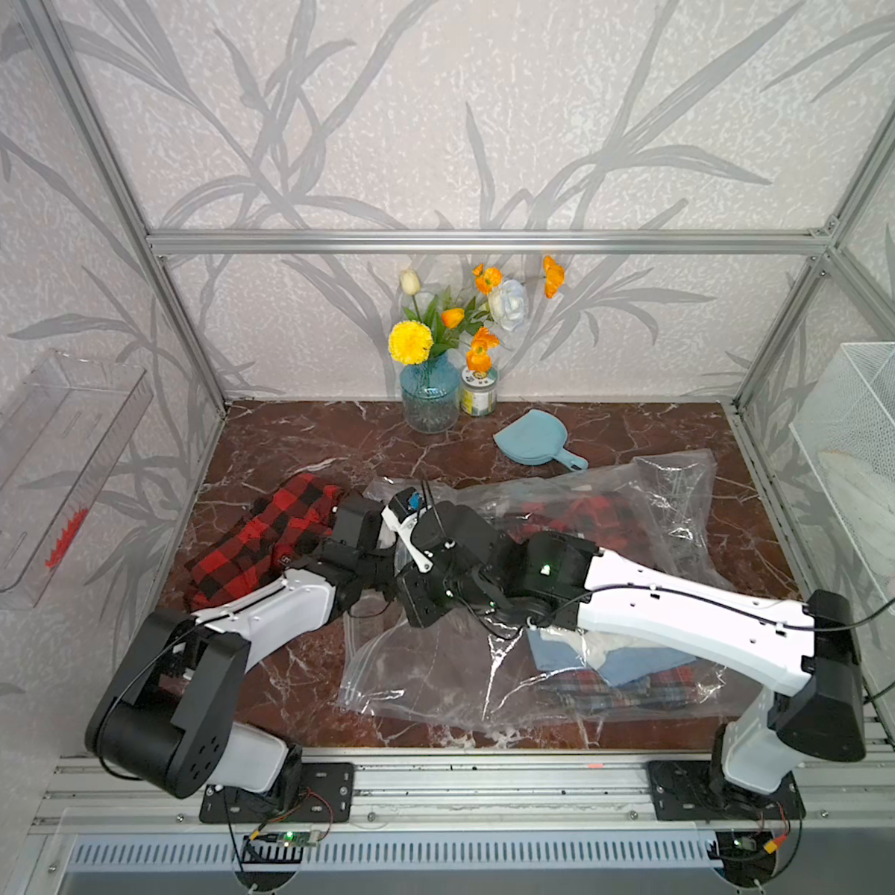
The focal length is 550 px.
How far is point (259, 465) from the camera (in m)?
1.124
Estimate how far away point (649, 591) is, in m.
0.468
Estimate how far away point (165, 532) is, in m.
1.065
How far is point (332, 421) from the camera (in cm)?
120.9
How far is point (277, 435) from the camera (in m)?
1.174
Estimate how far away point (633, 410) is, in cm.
122.7
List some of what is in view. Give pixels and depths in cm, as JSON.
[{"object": "small white lidded jar", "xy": [479, 400], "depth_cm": 117.7}, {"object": "blue glass flower vase", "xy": [432, 406], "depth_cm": 111.4}]
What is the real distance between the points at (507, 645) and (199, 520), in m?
0.628
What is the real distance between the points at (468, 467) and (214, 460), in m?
0.526
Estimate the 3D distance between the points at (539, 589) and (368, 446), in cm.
73.8
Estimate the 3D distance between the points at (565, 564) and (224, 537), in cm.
72.2
